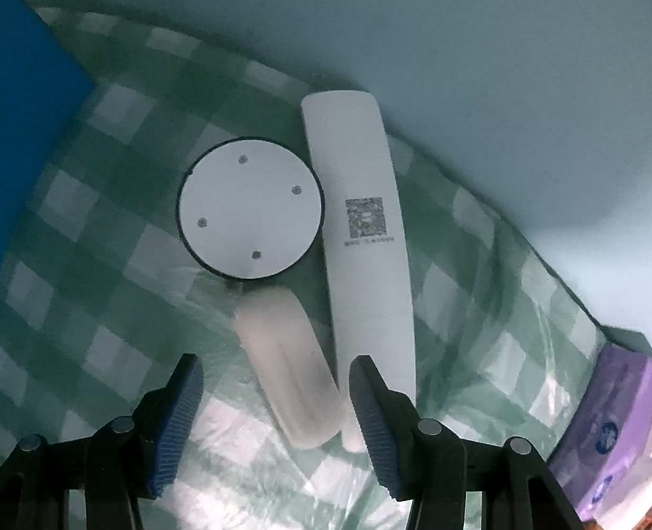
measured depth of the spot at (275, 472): 15.3 centimeters.
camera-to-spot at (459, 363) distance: 17.0 centimeters.
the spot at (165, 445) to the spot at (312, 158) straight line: 13.0 centimeters.
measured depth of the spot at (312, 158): 14.9 centimeters.
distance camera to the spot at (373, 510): 16.2 centimeters.
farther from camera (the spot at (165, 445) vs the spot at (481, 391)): The spot at (481, 391).
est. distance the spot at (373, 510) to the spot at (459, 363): 10.5 centimeters.
